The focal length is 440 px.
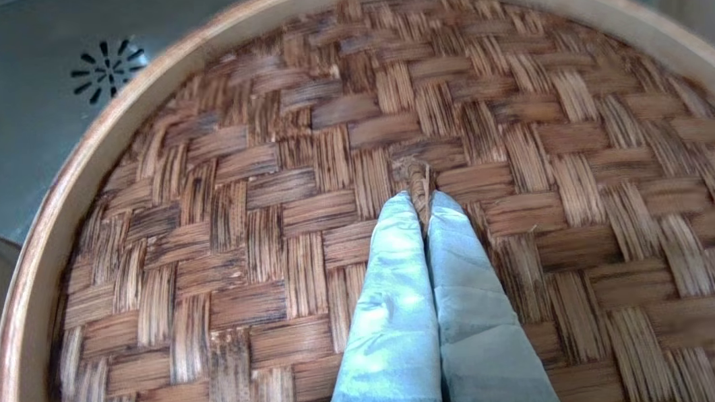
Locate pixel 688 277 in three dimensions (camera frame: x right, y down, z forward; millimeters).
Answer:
(105, 24, 131)

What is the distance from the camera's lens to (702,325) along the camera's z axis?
124 millimetres

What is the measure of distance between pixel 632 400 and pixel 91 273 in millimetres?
190

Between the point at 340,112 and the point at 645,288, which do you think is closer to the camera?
the point at 645,288

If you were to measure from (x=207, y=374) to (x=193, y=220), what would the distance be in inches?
2.30

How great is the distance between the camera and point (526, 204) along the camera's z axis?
15.2cm

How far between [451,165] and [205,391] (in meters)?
0.12

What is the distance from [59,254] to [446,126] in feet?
0.52

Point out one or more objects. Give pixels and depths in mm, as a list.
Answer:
- lid [253, 239]: 165 mm

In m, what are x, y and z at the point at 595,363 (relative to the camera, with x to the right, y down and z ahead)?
(0.072, 0.049, 0.125)

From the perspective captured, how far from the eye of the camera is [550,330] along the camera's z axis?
5.18 inches

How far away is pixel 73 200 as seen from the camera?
7.13 inches

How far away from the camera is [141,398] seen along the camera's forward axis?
0.14 meters

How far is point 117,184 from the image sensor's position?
18.7 centimetres

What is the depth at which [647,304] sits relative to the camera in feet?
0.42

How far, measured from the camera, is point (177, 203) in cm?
17.7
